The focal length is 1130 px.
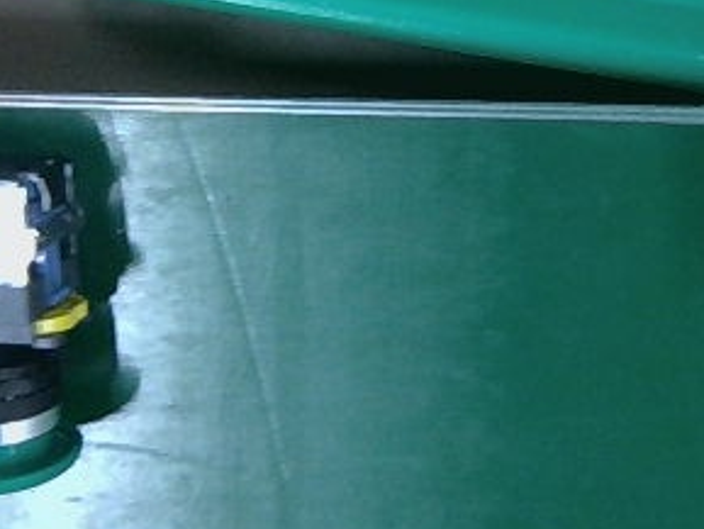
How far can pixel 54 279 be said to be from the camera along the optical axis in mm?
282

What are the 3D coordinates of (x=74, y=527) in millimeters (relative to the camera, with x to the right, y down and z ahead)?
(-72, 69, 313)

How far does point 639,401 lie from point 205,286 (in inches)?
4.39

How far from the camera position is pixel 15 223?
0.272m

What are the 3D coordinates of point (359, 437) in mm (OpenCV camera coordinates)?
(2, 44, 293)

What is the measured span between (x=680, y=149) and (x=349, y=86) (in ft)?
0.376

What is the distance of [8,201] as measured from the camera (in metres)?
0.271

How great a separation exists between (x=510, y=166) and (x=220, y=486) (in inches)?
4.45

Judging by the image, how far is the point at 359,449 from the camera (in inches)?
11.58

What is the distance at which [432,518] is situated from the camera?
0.296 m

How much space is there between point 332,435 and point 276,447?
0.049 ft

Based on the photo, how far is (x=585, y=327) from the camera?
0.904 ft

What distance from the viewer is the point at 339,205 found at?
0.277 m

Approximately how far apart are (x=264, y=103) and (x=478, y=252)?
2.52 inches

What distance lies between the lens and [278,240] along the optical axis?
0.282 metres

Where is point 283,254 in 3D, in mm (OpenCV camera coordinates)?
(-17, -2, 283)

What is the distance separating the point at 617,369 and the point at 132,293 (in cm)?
12.2

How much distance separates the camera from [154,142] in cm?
28.0
